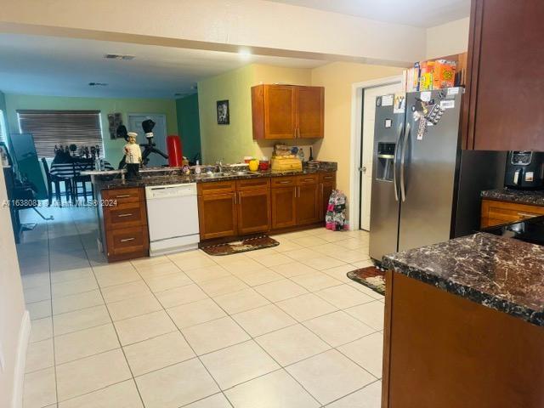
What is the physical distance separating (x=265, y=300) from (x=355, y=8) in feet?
8.41

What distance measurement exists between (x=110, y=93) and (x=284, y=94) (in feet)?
16.9

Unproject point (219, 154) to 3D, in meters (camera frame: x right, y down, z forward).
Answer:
(-0.91, -0.87, 6.36)

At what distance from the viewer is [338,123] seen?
5098 millimetres

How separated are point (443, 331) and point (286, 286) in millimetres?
2212

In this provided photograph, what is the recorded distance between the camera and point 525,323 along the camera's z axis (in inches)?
37.1

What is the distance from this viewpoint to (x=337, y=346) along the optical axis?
92.1 inches

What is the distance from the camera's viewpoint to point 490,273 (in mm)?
1156

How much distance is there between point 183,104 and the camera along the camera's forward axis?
378 inches

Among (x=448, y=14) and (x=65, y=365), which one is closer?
(x=65, y=365)

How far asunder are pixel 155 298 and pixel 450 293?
2.57 m

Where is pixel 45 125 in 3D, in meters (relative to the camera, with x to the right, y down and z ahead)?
(-5.25, -1.82, 8.41)

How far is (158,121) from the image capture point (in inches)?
388

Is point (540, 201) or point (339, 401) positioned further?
point (540, 201)

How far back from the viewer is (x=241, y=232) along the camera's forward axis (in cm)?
468

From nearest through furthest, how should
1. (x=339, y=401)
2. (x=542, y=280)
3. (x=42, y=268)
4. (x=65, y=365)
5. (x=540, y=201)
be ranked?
(x=542, y=280) → (x=339, y=401) → (x=65, y=365) → (x=540, y=201) → (x=42, y=268)

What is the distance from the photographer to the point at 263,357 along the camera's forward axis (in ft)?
7.35

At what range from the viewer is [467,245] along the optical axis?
1468 mm

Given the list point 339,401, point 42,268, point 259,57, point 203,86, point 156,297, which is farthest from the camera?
point 203,86

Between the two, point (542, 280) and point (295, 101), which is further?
point (295, 101)

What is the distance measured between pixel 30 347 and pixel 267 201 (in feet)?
9.86

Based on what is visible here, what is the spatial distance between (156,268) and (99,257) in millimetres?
870

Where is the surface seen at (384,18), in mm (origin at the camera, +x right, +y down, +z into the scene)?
(1041, -1717, 3357)
